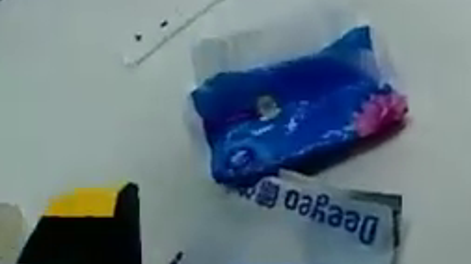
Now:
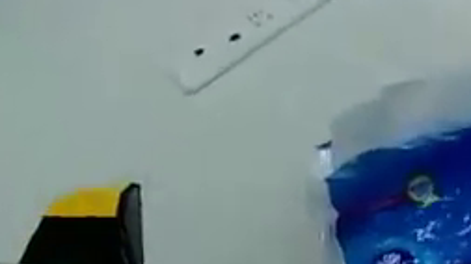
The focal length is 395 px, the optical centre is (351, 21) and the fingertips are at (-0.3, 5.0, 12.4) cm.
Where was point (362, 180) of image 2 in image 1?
[219, 95]
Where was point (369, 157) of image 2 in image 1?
[223, 77]
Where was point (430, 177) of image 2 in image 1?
[273, 97]
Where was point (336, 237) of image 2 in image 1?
[205, 140]
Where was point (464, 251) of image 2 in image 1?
[295, 150]
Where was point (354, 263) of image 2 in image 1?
[216, 157]
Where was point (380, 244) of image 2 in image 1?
[234, 144]
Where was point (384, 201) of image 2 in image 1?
[238, 114]
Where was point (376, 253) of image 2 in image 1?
[231, 150]
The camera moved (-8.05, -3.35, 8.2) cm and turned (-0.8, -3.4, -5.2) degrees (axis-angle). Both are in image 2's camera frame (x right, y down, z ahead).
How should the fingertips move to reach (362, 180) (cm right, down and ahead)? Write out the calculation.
In image 1: (219, 95)
Lens distortion: too large to triangulate
Depth by eye ~ 16.4 cm
Right of the camera ~ 0.5 cm
Down from the camera ~ 7.0 cm
From the fingertips = (right, down, depth) - fingertips = (0.5, 7.0, 16.4) - (-0.3, 5.0, 12.4) = (0.8, 2.0, 4.0) cm
Would the fingertips close on that exact spot? no
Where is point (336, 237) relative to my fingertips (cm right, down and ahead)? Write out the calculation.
In image 1: (205, 140)
Lens distortion: too large to triangulate
Depth by eye ~ 16.5 cm
Right of the camera ~ -0.7 cm
Down from the camera ~ 10.1 cm
From the fingertips = (right, down, depth) - fingertips = (-0.7, 10.1, 16.5) - (-0.3, 5.0, 12.4) = (-0.4, 5.1, 4.1) cm
Would the fingertips close on that exact spot? no
